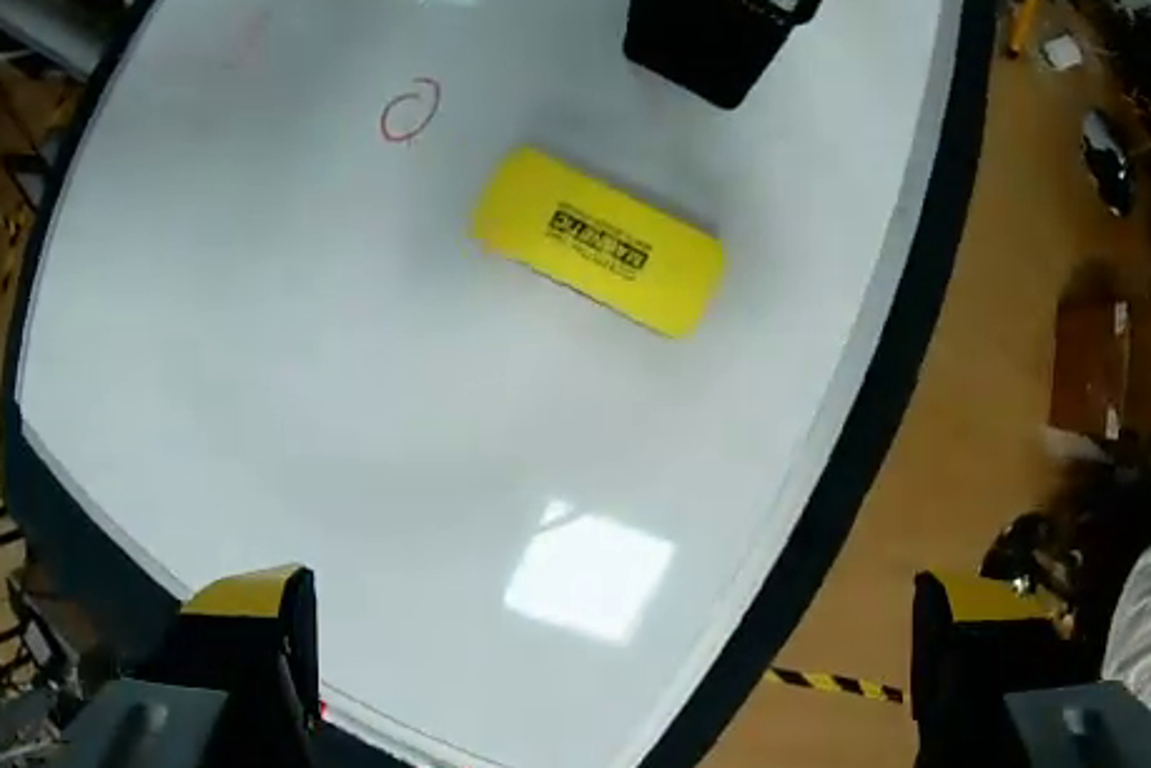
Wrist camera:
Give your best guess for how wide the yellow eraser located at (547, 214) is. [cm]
4.8 centimeters.
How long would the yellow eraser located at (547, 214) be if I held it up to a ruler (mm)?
113 millimeters.
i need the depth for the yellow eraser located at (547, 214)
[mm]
231 millimeters.
